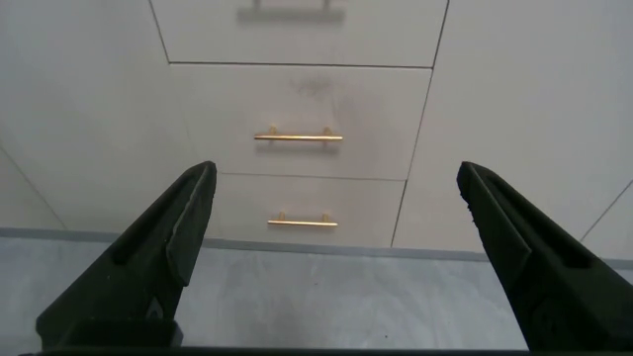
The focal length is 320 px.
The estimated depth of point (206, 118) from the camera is 534 millimetres.
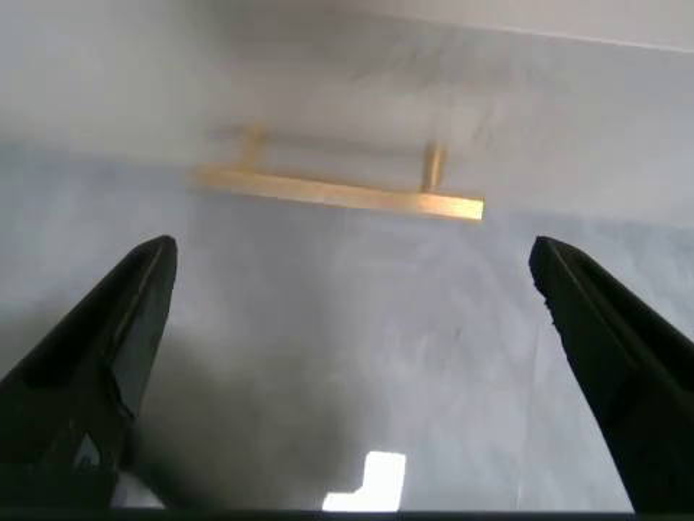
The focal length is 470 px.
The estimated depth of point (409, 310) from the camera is 665 millimetres.
